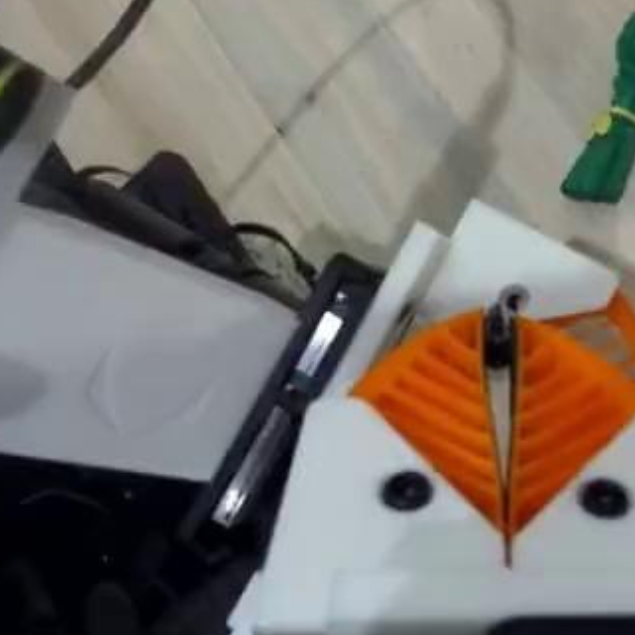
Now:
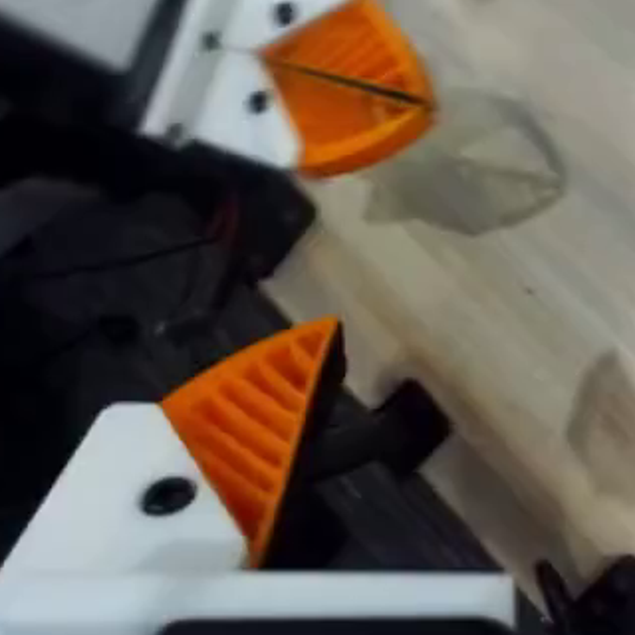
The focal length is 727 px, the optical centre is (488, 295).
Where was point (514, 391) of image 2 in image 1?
out of view
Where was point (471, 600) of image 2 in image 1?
on the gripper
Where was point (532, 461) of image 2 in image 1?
out of view
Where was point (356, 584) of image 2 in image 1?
on the gripper
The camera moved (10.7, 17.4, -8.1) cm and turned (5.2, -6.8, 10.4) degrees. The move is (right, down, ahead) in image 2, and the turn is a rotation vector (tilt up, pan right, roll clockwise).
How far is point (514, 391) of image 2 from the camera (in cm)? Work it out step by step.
Match in image 1: out of view, so can't triangulate
Depth ≈ 44.8 cm
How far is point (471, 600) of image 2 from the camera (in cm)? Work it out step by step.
Match in image 1: it moves with the camera, so can't triangulate
Depth ≈ 13.6 cm
